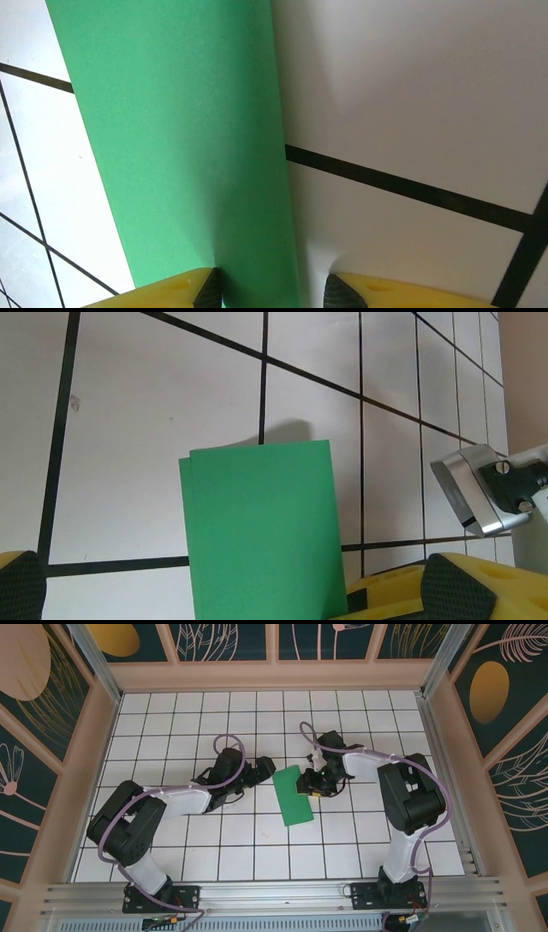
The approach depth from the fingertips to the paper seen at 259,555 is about 6.9 centimeters.
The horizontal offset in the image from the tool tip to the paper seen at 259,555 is 1.3 centimeters to the right.
